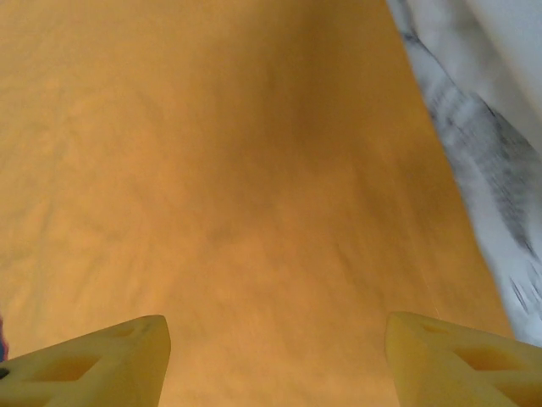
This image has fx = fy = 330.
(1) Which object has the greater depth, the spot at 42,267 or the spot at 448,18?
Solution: The spot at 42,267, it's more distant.
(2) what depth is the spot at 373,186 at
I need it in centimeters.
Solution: Its depth is about 13.6 cm.
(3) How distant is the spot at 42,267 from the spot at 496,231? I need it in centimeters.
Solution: That's roughly 27.0 cm.
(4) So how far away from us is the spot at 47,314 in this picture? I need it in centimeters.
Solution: The depth is 22.8 cm.
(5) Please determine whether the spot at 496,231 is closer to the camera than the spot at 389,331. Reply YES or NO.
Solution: NO
